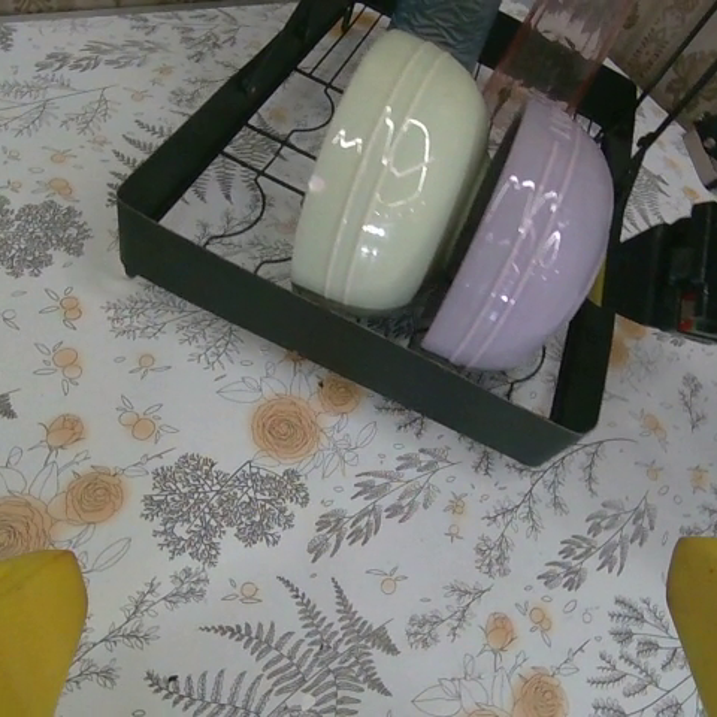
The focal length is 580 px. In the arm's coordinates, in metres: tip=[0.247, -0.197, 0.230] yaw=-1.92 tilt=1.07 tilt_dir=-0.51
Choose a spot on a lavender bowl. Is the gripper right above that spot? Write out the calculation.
Lavender bowl: at (526, 275)
Going straight down, the gripper lands at: (239, 687)
Error right in the picture: about 0.099 m
Error up in the picture: about 0.154 m
Picture right, in the arm's axes = (cos(yaw), sin(yaw)) = (cos(-1.92), sin(-1.92)) = (-0.342, -0.940)
Picture up, in the arm's axes = (-sin(yaw), cos(yaw)) = (0.940, -0.342)
Move = error right * picture right + error up * picture up = 0.099 * (-0.342, -0.940) + 0.154 * (0.940, -0.342) = (0.111, -0.146) m
New position = tip + move = (0.247, -0.197) + (0.111, -0.146) = (0.358, -0.343) m
Distance to move = sqrt(0.111^2 + (-0.146)^2) = 0.183 m
Lined up (within 0.02 m)? 0.183 >= 0.02, so no
